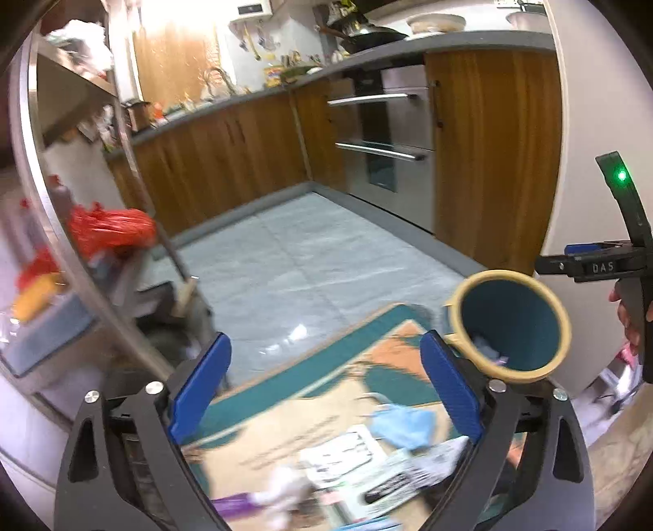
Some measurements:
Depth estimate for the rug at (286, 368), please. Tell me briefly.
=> Depth: 40.8 cm.
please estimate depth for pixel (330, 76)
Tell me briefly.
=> I'd say 90.2 cm.
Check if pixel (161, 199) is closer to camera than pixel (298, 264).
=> no
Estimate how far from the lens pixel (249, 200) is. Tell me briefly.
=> The depth is 154.4 cm.
